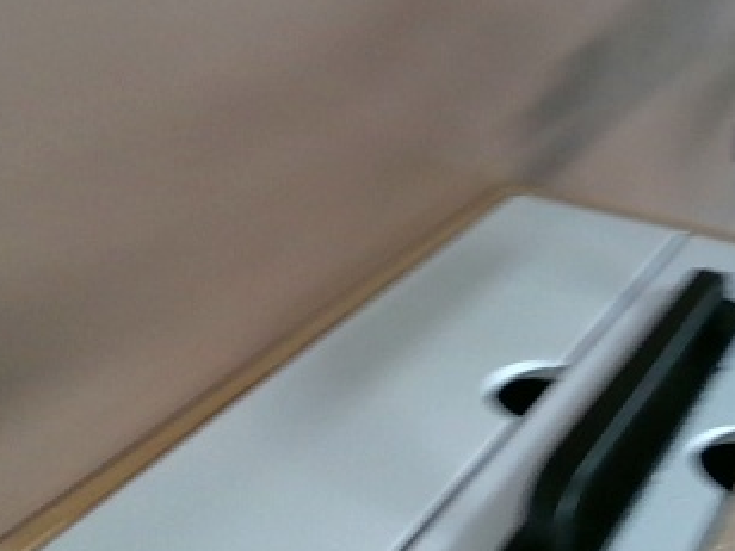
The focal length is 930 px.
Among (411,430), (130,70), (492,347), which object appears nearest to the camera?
(130,70)

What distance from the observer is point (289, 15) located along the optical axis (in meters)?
0.362

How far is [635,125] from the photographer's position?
2.387 ft

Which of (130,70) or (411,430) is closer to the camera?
(130,70)

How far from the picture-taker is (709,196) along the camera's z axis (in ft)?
3.249

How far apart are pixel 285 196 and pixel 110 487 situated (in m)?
0.132

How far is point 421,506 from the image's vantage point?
31.5 cm

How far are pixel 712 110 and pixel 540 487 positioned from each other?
0.741m

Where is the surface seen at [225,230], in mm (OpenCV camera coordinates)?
(-54, -17, 362)

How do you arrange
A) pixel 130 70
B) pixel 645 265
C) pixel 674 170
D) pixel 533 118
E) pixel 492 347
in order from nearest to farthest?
pixel 130 70 → pixel 492 347 → pixel 645 265 → pixel 533 118 → pixel 674 170

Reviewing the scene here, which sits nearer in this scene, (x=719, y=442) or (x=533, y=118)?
(x=719, y=442)

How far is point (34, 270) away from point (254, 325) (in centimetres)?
11.3

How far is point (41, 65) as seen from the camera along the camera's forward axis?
27.9 centimetres

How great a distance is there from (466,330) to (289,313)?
0.078m

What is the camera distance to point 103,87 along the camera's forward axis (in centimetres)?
29.9

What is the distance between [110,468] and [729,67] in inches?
31.57

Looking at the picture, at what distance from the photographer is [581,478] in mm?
279

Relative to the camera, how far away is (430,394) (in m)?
0.370

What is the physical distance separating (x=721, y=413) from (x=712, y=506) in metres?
0.050

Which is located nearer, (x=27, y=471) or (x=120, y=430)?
(x=27, y=471)

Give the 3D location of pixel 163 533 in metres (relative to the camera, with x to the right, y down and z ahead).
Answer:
(-0.067, 0.086, 0.315)

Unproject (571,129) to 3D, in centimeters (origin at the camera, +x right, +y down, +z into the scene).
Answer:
(14.0, -9.9, 62.2)

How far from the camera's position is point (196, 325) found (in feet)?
1.189
